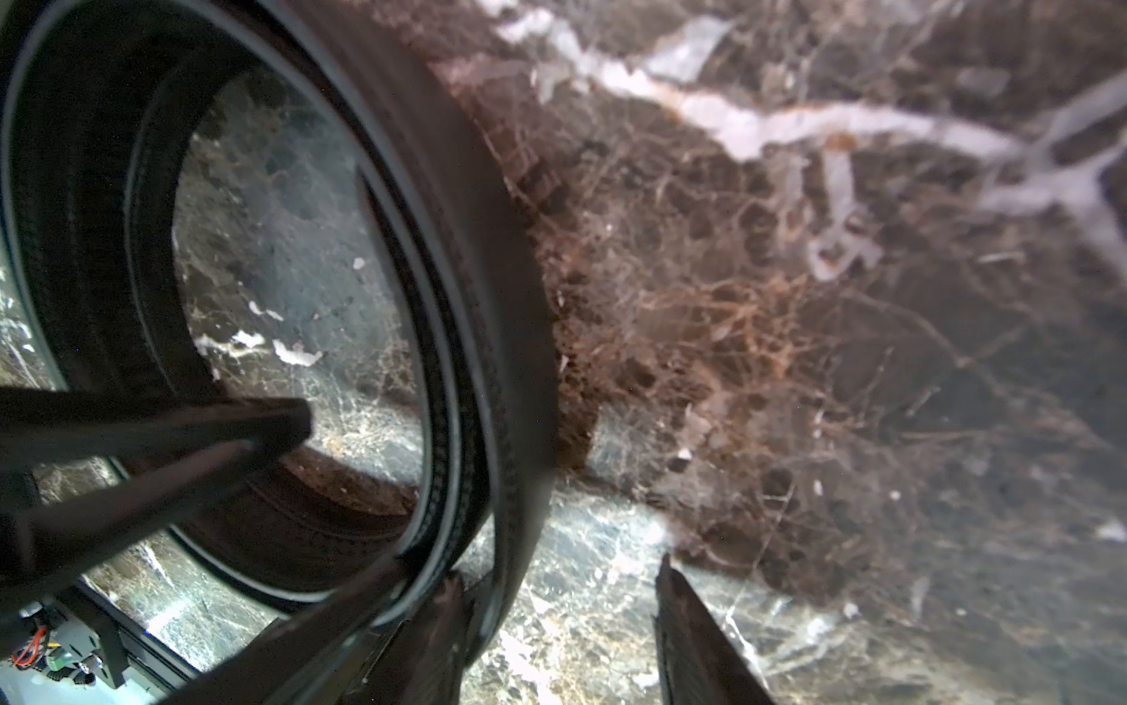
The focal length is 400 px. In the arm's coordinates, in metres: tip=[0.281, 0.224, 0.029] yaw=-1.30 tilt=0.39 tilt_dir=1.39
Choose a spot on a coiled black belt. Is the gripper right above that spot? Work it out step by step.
Coiled black belt: pixel (115, 69)
Spot straight below the gripper: (583, 535)
Gap right in the picture ~ -0.119 m
Gap up in the picture ~ 0.112 m
Picture right, in the arm's axes = (cos(yaw), sin(yaw)) = (cos(-1.30), sin(-1.30)) = (0.267, -0.964)
Picture up, in the arm's axes = (-sin(yaw), cos(yaw)) = (0.964, 0.267)
Move = gap right * picture right + gap up * picture up = -0.119 * (0.267, -0.964) + 0.112 * (0.964, 0.267) = (0.076, 0.145) m
Target = tip + move = (0.281, 0.224) + (0.076, 0.145) = (0.357, 0.369) m
Distance to move = sqrt(0.076**2 + 0.145**2) = 0.164 m
Lined up (within 0.02 m)? 0.164 >= 0.02, so no
